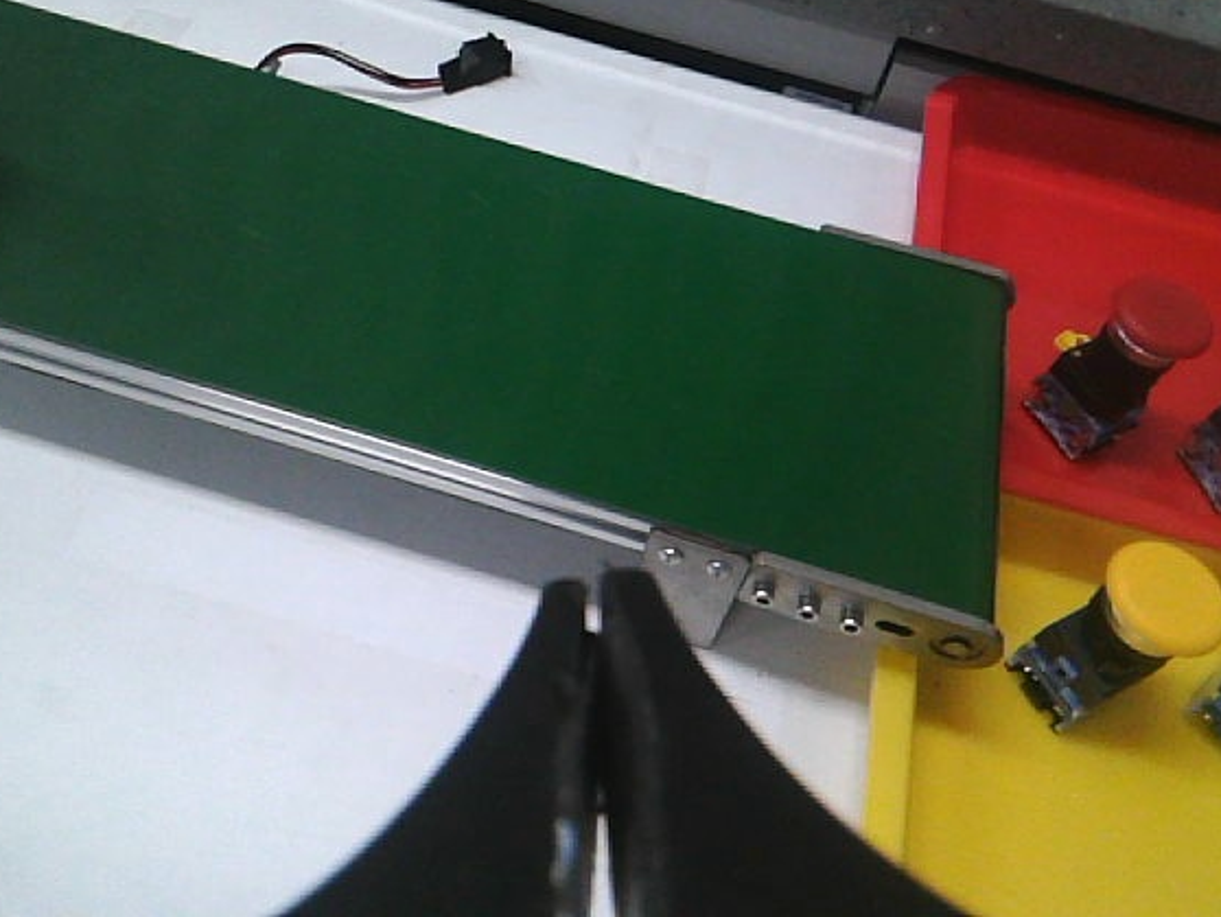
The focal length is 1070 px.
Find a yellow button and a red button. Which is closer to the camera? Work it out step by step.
Yellow button: at (1169, 600), depth ≈ 33.6 cm
Red button: at (1158, 314), depth ≈ 41.0 cm
Depths: 33.6 < 41.0
Closer: yellow button
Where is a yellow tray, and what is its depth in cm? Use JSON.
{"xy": [1119, 817], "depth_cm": 37.0}
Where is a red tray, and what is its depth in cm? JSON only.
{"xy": [1071, 193], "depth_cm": 56.1}
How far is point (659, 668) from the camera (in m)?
0.090
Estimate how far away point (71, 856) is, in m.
0.327
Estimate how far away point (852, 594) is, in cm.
33.4
